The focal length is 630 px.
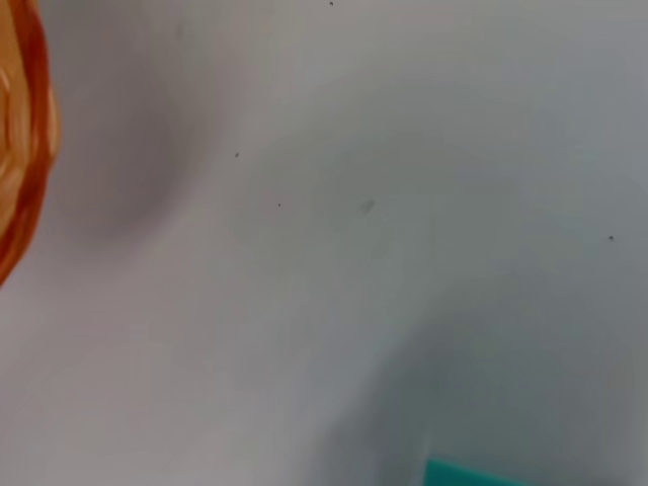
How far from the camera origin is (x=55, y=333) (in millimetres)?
255

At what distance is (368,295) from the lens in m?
0.244

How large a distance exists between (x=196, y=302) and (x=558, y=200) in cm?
14.5

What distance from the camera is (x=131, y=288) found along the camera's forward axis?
0.253 metres

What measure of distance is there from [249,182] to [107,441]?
0.116 metres

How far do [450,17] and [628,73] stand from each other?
0.071 metres

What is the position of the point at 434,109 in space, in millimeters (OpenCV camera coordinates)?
(50, -50, 249)

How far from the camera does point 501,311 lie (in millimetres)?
238

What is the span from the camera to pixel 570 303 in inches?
9.27

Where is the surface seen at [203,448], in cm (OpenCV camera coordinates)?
(-4.0, 8.1, 24.4)

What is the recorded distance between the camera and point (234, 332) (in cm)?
24.7

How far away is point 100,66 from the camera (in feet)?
0.837

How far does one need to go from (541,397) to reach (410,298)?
0.059 metres

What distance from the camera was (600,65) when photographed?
246 mm

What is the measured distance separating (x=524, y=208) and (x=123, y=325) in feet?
0.537

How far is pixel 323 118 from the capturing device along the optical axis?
0.253m

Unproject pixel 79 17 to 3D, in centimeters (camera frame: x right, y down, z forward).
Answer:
(-9.1, -8.8, 25.4)

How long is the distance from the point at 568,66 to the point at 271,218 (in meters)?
0.130
